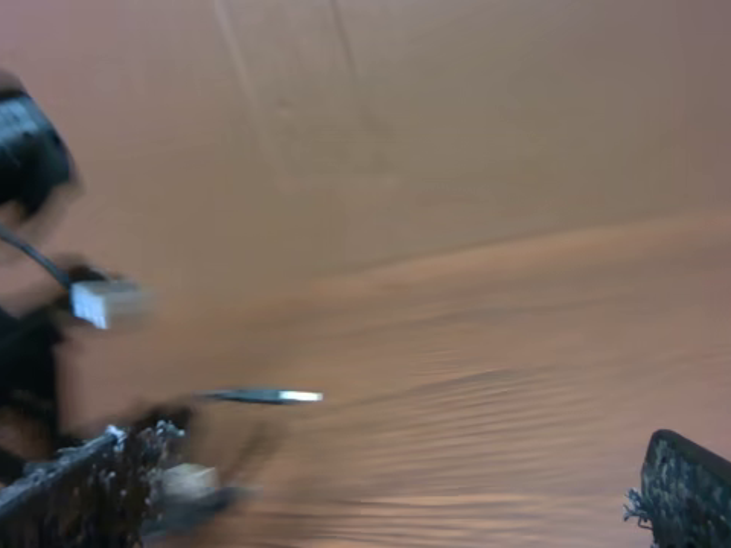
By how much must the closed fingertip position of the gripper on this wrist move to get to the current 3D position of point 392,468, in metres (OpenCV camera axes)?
(0.011, 0.100, 0.246)

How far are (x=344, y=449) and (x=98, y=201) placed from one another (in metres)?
0.582

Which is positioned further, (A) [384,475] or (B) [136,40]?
(B) [136,40]

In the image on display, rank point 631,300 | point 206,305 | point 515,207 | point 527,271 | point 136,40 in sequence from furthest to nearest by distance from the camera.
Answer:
1. point 206,305
2. point 136,40
3. point 515,207
4. point 527,271
5. point 631,300

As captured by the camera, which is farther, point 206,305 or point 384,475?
point 206,305

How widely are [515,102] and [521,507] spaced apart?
423 mm

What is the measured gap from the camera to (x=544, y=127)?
54.0cm

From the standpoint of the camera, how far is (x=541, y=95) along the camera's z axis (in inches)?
20.71

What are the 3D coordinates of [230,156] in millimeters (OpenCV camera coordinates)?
(-174, -154, 661)

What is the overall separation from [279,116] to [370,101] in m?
0.119

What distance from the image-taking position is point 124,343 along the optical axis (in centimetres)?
71.1

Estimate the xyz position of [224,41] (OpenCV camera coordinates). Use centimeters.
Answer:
(-16.6, -27.6, 59.8)

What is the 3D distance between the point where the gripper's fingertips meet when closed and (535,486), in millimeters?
234

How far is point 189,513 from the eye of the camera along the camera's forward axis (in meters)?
0.259

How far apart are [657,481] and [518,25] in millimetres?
525

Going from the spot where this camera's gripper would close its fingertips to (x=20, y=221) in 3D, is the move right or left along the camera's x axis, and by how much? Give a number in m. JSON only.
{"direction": "left", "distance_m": 0.205}

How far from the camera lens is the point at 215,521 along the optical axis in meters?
0.353

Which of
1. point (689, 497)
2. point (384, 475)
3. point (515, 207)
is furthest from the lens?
point (515, 207)

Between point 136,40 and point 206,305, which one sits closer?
point 136,40

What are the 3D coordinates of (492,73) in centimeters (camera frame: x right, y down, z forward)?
(14.0, -22.0, 53.1)

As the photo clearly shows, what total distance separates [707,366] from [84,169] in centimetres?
78.4

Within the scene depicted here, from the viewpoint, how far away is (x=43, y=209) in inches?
11.92

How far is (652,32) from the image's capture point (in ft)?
1.549

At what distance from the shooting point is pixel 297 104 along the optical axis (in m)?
0.607

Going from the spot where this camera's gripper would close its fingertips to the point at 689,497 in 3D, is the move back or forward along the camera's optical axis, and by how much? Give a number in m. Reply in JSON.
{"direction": "back", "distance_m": 0.018}

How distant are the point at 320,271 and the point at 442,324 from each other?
26.6 centimetres

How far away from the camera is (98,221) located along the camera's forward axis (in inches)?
30.23
